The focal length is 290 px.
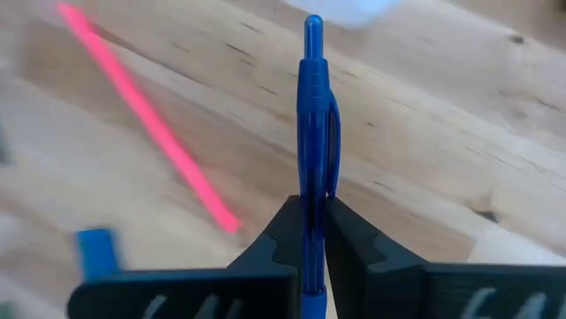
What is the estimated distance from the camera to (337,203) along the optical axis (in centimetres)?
10.0

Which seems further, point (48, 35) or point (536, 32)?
point (48, 35)

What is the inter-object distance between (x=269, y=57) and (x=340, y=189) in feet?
0.267

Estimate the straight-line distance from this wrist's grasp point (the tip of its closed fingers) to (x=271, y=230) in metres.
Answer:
0.036

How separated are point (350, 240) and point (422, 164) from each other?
98mm

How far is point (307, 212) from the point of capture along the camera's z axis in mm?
96

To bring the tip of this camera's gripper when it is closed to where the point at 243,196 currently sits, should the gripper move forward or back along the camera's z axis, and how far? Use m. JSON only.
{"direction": "forward", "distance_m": 0.056}

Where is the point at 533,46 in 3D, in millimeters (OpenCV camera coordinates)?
(118, -55, 137)

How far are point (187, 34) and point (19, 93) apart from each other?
0.119 m

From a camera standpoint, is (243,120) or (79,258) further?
(79,258)

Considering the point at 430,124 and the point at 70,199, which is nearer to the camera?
the point at 430,124

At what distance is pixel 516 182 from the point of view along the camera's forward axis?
144mm

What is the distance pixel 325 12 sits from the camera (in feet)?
0.490

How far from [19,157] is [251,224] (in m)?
0.160

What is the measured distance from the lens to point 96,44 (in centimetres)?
16.8

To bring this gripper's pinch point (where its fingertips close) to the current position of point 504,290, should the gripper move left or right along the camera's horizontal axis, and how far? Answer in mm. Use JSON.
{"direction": "right", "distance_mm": 16}

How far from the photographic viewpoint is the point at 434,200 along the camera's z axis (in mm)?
150

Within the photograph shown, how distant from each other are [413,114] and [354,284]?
4.35 inches

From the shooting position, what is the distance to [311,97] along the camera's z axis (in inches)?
3.75

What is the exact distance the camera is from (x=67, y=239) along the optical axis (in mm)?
185

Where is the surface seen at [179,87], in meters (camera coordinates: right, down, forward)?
(-0.063, -0.042, 0.165)

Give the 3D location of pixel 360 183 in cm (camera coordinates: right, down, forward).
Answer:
(3.9, 1.3, 15.5)

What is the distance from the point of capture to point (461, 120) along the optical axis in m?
0.145

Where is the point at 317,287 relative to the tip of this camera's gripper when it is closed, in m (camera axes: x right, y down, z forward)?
(0.000, 0.029, -0.003)

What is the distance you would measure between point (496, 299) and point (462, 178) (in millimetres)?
129
